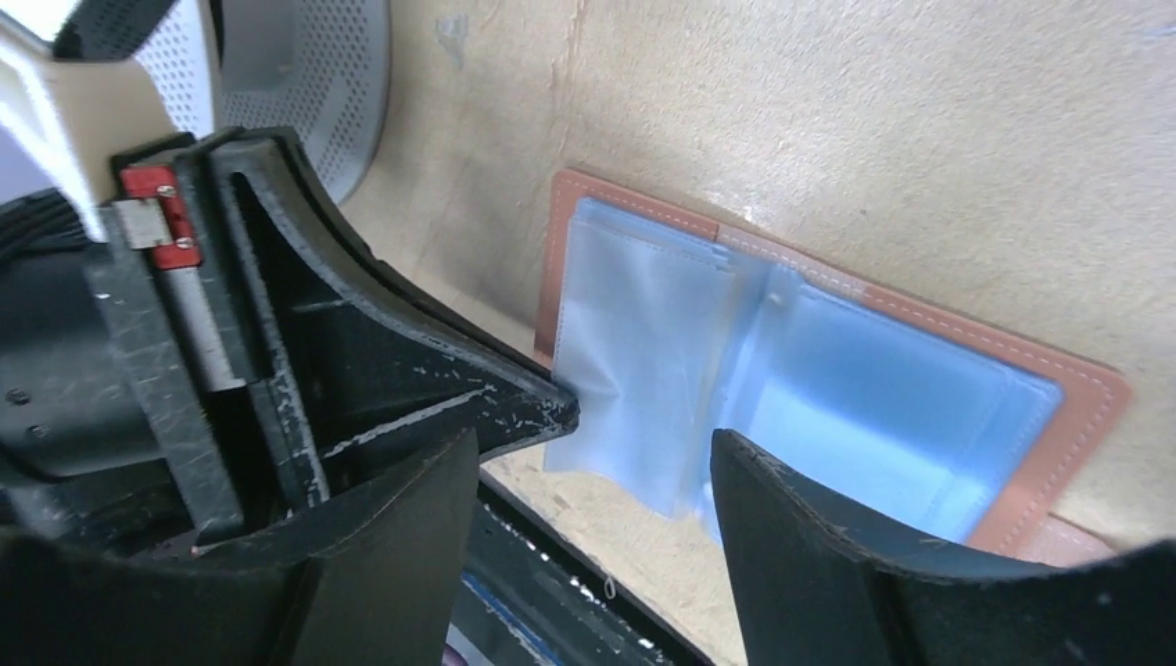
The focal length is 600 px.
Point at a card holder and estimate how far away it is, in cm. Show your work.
Location: (707, 332)
Edges: (540, 311), (1051, 501)
Apparent size = √((1051 − 540)² + (501 − 311)²) = 545 px
Actual size ≈ 16.3 cm
Depth = focal length × actual size ÷ apparent size = 600 × 16.3 ÷ 545 = 17.9 cm
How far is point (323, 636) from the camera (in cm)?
6.6
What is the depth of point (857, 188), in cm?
14.7
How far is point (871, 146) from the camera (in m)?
0.142
